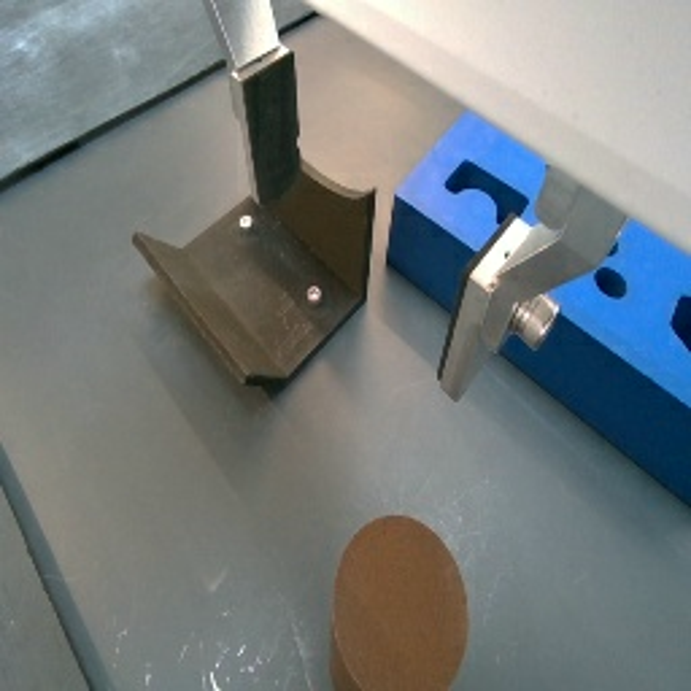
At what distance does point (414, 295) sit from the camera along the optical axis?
308 mm

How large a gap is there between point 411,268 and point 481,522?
0.138 metres

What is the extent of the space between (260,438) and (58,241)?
212 mm

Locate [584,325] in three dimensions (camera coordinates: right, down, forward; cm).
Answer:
(13.9, -0.8, 23.5)

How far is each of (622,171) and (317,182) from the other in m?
0.227

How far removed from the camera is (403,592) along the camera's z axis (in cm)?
12.5

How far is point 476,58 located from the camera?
0.233ft

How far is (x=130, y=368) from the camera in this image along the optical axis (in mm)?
276

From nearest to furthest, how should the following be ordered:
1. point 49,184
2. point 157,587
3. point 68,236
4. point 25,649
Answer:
point 25,649 < point 157,587 < point 68,236 < point 49,184

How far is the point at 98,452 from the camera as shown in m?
0.250

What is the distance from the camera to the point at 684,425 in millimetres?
220

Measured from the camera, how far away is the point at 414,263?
0.301 metres

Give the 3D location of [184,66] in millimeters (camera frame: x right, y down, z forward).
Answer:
(-153, -210, 418)

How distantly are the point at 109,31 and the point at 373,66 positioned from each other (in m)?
0.257

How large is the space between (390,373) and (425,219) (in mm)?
79

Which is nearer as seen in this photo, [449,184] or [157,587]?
[157,587]

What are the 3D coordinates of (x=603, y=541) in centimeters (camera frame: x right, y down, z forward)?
(14.8, 8.2, 23.2)

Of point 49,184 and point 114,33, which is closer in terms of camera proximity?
point 49,184

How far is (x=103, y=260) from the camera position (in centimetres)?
31.8

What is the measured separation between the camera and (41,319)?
11.52 inches

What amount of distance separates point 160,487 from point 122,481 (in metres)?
0.023

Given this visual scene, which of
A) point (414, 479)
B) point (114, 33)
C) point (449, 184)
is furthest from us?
point (114, 33)
